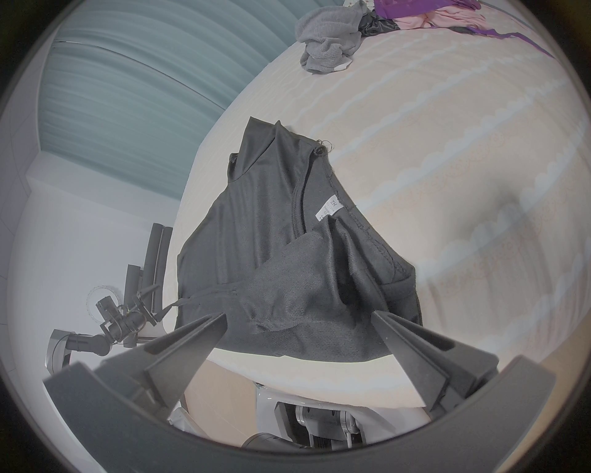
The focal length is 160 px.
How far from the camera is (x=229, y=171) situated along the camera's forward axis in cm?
34.9

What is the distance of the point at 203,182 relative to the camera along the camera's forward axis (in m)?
0.575

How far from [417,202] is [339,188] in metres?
0.078

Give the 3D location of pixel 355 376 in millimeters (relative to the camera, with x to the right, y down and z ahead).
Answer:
(51, 119, 105)

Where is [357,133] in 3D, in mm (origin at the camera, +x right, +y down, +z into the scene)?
(75, -125, 166)

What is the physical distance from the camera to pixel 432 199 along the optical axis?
0.344 ft

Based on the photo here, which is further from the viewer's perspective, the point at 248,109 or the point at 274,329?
the point at 248,109

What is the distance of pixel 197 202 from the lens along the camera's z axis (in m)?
0.541

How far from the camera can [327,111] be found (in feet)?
0.685

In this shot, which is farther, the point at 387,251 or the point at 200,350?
the point at 387,251

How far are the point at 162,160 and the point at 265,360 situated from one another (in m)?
2.368

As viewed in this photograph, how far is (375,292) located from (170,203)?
9.739 ft

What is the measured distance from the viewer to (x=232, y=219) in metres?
0.296

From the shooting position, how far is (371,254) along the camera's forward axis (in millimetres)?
126

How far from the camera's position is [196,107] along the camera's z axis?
1.062m

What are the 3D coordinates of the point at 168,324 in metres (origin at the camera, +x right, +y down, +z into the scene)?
(-0.574, 0.396, 0.543)

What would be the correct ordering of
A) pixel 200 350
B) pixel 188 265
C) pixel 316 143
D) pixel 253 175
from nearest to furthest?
pixel 200 350, pixel 316 143, pixel 253 175, pixel 188 265

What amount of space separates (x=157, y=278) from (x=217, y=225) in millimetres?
2087

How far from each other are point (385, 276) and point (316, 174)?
0.455 ft

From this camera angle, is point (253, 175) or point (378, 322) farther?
point (253, 175)

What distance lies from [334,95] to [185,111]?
168.3cm

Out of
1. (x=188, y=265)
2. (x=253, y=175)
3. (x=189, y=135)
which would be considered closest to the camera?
(x=253, y=175)

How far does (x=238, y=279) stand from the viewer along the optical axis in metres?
0.238
